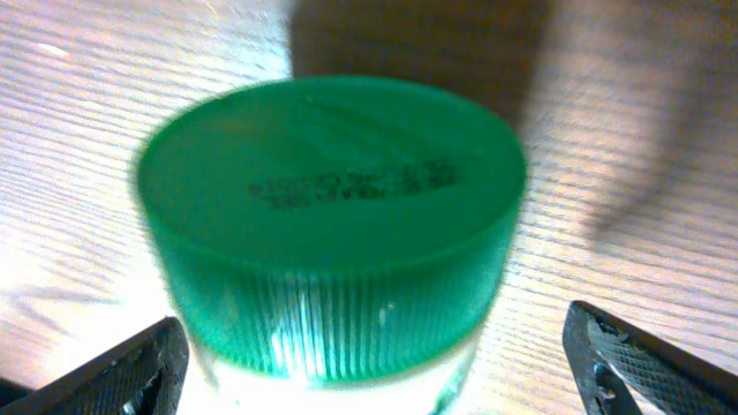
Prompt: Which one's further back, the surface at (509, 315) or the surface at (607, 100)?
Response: The farther one is the surface at (509, 315).

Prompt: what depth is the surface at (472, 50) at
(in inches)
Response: Looks like 3.3 inches.

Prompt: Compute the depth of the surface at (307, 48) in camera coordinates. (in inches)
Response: I'd estimate 3.6 inches.

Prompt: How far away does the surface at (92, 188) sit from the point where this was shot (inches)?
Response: Roughly 5.7 inches.

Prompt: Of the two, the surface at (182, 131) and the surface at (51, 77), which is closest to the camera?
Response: The surface at (182, 131) is closer to the camera.

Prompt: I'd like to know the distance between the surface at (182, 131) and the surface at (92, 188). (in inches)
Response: About 4.0 inches apart.

